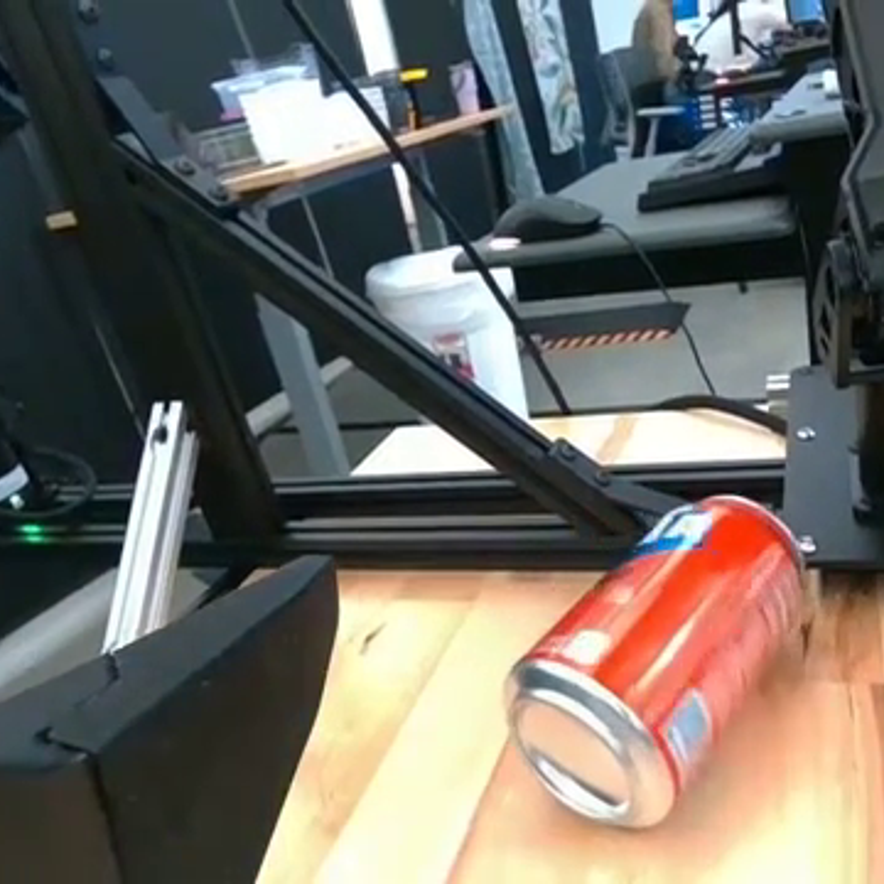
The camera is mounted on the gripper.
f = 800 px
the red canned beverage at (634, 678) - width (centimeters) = 5.8
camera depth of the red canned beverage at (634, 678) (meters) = 0.232
